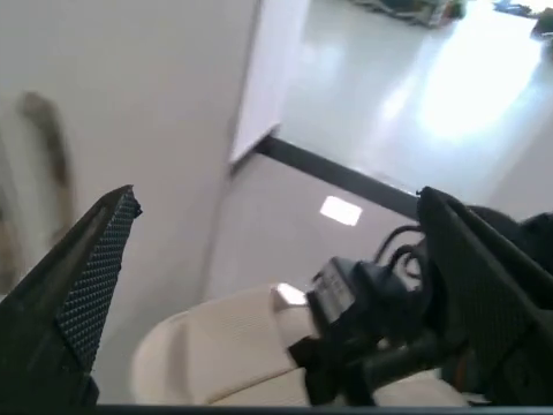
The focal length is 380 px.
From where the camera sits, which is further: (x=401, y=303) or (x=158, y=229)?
(x=158, y=229)

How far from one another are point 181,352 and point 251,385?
0.065 metres

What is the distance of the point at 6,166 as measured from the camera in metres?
0.221

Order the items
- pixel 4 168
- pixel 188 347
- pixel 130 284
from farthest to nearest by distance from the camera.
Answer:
pixel 130 284
pixel 188 347
pixel 4 168

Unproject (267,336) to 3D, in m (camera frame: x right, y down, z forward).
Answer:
(-0.008, 0.102, 0.298)

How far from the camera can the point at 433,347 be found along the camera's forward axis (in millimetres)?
261

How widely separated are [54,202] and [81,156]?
40mm

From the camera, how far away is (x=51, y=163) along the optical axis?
250 mm

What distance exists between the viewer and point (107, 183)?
313mm

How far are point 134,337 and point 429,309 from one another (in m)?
0.376

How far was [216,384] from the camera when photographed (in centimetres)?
27.2

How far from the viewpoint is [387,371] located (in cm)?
27.2

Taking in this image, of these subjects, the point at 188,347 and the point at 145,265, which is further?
the point at 145,265

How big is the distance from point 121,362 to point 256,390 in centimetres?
27.5

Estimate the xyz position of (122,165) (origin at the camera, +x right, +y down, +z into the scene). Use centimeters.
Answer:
(-13.8, -3.7, 32.6)

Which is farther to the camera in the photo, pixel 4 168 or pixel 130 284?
pixel 130 284

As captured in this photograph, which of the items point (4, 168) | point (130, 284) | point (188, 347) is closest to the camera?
point (4, 168)

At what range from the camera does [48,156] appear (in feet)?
0.811

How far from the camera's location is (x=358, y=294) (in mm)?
258

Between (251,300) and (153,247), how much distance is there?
165mm

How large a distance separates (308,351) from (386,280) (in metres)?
0.083

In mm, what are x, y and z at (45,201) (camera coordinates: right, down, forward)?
(-165, -4, 255)

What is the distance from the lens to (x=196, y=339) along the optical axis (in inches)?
11.83
